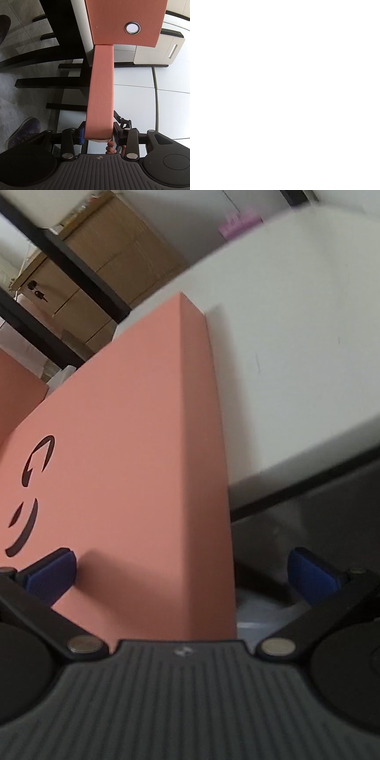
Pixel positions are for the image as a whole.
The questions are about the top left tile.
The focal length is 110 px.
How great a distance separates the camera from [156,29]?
131mm

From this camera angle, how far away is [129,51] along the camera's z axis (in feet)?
2.772

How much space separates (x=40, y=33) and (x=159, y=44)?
0.738 metres

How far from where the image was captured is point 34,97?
0.581 meters

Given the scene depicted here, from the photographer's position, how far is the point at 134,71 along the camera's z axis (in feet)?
2.472

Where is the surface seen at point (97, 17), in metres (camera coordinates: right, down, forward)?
(0.003, -0.115, 0.134)

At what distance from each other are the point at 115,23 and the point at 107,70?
0.076 meters

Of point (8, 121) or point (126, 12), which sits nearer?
point (126, 12)

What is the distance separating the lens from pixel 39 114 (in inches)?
25.12

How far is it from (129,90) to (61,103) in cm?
47.6

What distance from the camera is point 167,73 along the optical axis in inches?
28.24

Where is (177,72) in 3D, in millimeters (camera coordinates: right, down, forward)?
(679, -189, 706)

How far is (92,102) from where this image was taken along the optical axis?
0.141 meters

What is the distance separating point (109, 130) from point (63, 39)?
18.9 centimetres

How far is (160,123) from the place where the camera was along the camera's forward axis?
597 mm

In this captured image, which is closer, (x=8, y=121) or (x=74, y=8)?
(x=74, y=8)

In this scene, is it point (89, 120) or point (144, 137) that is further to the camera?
point (89, 120)
